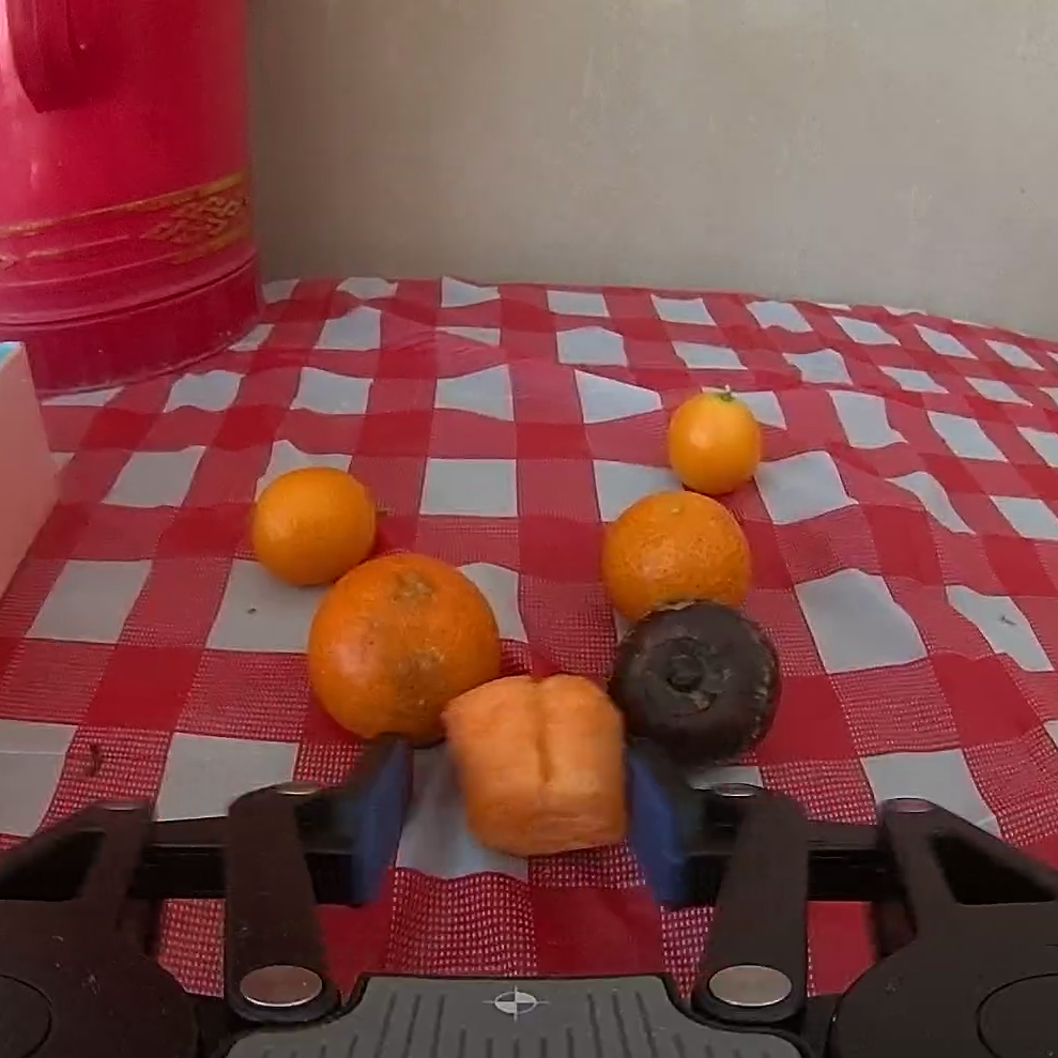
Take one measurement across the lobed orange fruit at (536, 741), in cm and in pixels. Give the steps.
Real span ≈ 3.4 cm
Edge pixels: (526, 675), (553, 855)
Apparent span = √((553 − 526)² + (855 − 675)²) = 182 px
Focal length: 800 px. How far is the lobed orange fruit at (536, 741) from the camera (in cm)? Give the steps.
Distance = focal length × real span / apparent span = 800 × 3.4 / 182 = 14.9 cm
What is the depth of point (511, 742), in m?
0.141
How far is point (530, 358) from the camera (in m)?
0.335
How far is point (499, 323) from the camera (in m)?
0.364
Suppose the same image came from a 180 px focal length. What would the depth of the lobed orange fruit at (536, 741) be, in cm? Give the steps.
Distance = focal length × real span / apparent span = 180 × 3.4 / 182 = 3.4 cm
